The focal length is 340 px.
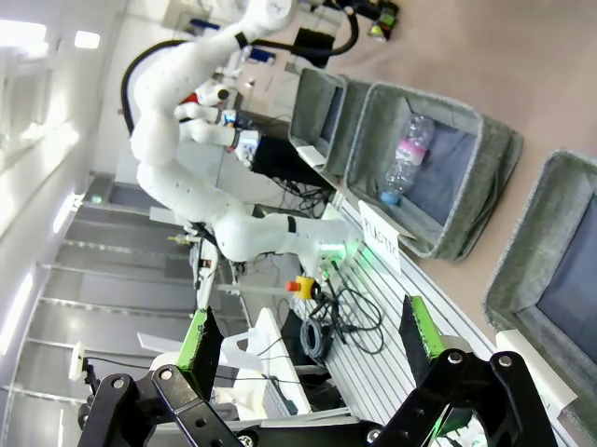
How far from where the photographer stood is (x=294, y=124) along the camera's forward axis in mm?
923

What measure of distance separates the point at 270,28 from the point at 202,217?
0.498 m

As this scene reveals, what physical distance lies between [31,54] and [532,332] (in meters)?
3.685

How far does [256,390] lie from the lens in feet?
3.846

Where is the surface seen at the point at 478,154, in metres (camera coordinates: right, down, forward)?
(0.225, -0.094, 0.373)

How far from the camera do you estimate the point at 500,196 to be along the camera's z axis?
1.423ft

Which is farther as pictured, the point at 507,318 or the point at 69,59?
the point at 69,59

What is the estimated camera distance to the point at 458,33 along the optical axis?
0.512 m

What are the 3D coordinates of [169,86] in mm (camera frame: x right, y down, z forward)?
(-279, -312, 657)

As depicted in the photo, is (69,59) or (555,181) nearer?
(555,181)

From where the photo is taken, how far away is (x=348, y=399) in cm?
88.0

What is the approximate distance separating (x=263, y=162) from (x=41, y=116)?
2.730 metres

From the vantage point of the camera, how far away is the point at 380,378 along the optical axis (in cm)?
78.7

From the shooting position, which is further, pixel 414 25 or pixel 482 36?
pixel 414 25

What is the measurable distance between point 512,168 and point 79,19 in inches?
168.09

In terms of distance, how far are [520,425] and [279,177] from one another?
6.129ft

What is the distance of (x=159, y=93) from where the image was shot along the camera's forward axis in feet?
2.151

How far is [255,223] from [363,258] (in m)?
0.309

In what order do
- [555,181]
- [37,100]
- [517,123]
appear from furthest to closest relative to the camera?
[37,100], [517,123], [555,181]

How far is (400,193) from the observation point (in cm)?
63.4

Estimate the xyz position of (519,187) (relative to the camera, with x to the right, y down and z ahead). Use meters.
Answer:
(0.312, -0.059, 0.405)

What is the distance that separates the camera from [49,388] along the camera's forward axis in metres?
2.285

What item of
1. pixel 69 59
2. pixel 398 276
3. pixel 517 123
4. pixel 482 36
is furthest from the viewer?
pixel 69 59
